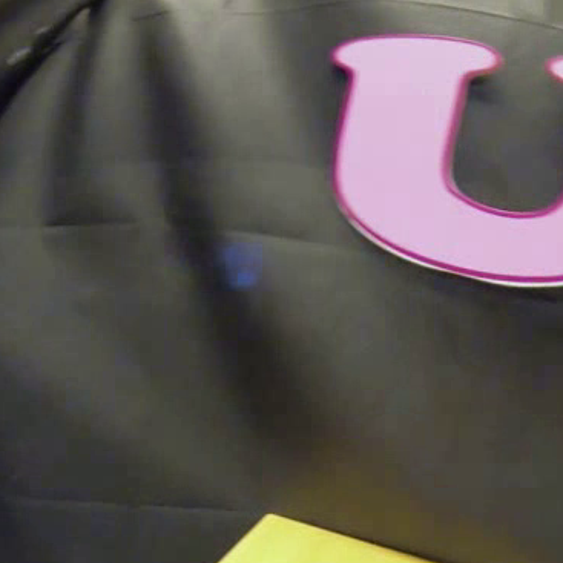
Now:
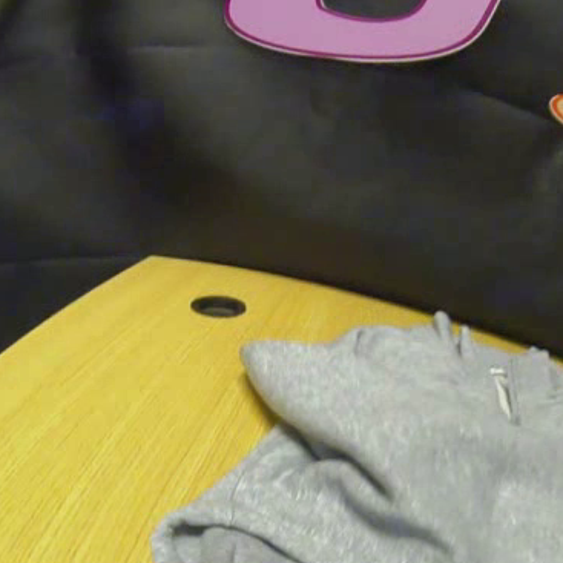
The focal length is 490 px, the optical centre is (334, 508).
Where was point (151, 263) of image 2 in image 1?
[271, 526]
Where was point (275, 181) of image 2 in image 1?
[410, 453]
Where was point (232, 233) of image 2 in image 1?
[362, 506]
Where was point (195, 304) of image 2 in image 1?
out of view
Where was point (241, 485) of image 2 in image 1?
out of view
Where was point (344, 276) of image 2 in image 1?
[478, 559]
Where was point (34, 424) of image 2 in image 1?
out of view
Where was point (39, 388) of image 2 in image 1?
out of view
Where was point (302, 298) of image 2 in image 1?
out of view
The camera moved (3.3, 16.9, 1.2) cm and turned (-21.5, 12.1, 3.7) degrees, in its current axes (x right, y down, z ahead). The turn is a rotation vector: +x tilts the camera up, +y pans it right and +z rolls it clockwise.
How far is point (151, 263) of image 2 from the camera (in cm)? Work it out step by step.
In image 1: (271, 526)
Lens distortion: too large to triangulate
Depth by eye: about 50.4 cm
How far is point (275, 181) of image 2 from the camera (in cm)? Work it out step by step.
In image 1: (410, 453)
Lens distortion: too large to triangulate
Depth by eye: about 43.1 cm
